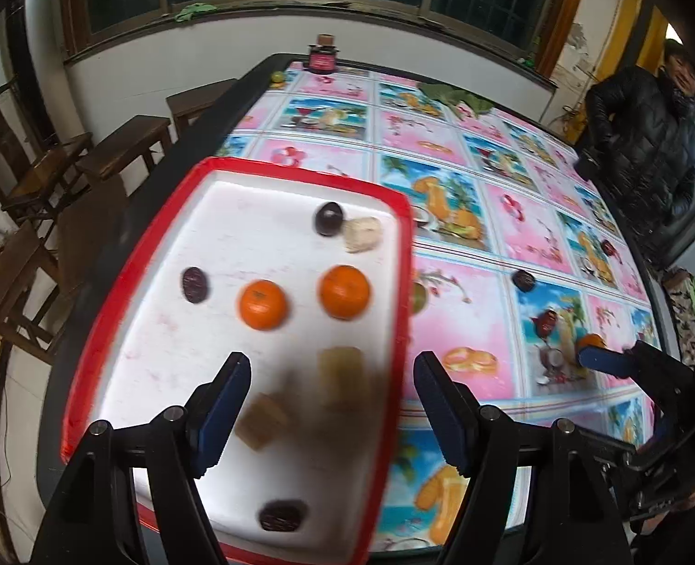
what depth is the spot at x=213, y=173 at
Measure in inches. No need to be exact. Maybe 10 in.
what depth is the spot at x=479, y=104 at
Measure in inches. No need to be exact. Maybe 19 in.
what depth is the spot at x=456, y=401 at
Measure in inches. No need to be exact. Maybe 3 in.
